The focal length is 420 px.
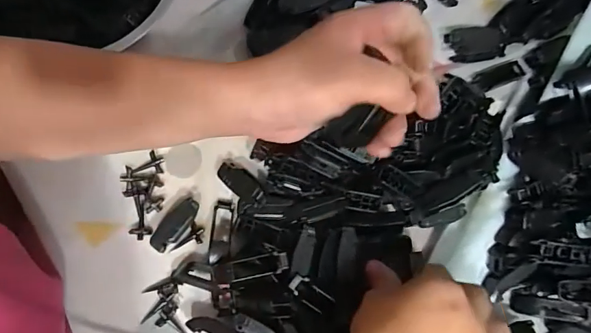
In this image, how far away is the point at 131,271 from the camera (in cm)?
32.8

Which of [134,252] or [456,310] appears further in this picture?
[134,252]

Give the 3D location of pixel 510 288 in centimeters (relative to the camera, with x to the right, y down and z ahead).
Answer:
(16.8, 9.6, 35.4)

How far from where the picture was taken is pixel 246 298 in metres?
0.314

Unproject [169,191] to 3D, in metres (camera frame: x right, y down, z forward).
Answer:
(-0.109, 0.022, 0.353)

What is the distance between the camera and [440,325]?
0.790ft

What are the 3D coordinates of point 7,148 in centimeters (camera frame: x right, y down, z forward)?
(-18.5, -1.1, 25.3)

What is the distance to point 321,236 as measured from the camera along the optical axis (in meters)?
0.333

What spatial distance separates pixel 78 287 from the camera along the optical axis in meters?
0.309

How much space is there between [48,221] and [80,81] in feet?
0.427

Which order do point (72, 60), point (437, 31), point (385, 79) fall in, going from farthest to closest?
point (437, 31), point (72, 60), point (385, 79)

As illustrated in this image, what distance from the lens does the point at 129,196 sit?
1.112 ft

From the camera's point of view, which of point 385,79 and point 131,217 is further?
point 131,217

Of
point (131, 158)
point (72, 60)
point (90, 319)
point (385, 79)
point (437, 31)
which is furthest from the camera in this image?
point (437, 31)

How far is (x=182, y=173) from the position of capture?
0.359 meters

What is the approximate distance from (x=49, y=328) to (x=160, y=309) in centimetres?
9.2

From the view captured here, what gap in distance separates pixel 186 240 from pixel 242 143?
0.097 m

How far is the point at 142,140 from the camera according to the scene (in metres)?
0.262

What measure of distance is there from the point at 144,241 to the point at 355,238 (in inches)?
6.70

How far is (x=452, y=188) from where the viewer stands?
0.345m

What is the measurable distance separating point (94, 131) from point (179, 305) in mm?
157

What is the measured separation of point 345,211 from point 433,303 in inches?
4.32

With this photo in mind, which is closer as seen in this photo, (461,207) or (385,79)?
(385,79)
